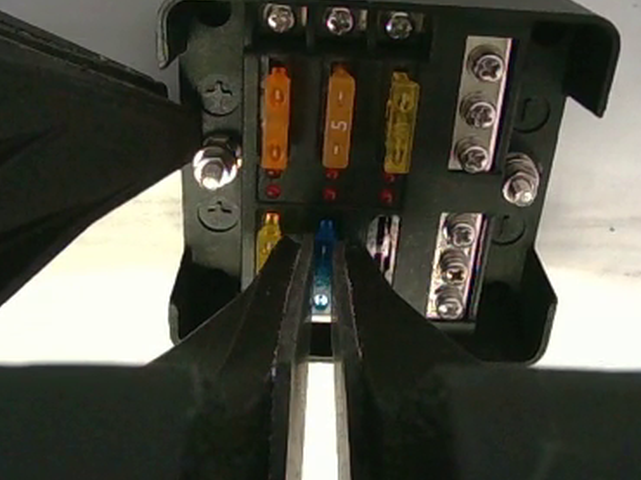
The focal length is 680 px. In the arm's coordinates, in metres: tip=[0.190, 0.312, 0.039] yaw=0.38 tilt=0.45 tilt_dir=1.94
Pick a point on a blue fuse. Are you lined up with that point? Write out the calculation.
Blue fuse: at (326, 234)
Where the gripper would land: (309, 232)
Gap right in the image ≈ 0.004 m
Gap up in the image ≈ -0.001 m
Image right, in the arm's axes = (cos(yaw), sin(yaw)) = (cos(0.38), sin(0.38)) = (0.929, 0.371)
Image up, in the arm's axes = (-sin(yaw), cos(yaw)) = (-0.371, 0.929)
Move = gap right × image right + gap up × image up = 0.004 × (0.929, 0.371) + (-0.001) × (-0.371, 0.929) = (0.004, 0.001) m
Goal = tip + move = (0.190, 0.312) + (0.004, 0.001) = (0.194, 0.313) m
Length of the move = √(0.004² + 0.001²) = 0.004 m
Lined up (within 0.02 m)? 0.004 < 0.02, so yes
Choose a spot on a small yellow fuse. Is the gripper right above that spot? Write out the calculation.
Small yellow fuse: at (404, 90)
Where the gripper would land: (309, 232)
Gap right in the image ≈ 0.020 m
Gap up in the image ≈ 0.034 m
Image right, in the arm's axes = (cos(yaw), sin(yaw)) = (cos(0.38), sin(0.38)) = (0.929, 0.371)
Image up, in the arm's axes = (-sin(yaw), cos(yaw)) = (-0.371, 0.929)
Move = gap right × image right + gap up × image up = 0.020 × (0.929, 0.371) + 0.034 × (-0.371, 0.929) = (0.006, 0.039) m
Goal = tip + move = (0.190, 0.312) + (0.006, 0.039) = (0.196, 0.351) m
Length of the move = √(0.006² + 0.039²) = 0.039 m
Lined up (within 0.02 m)? 0.039 ≥ 0.02, so no
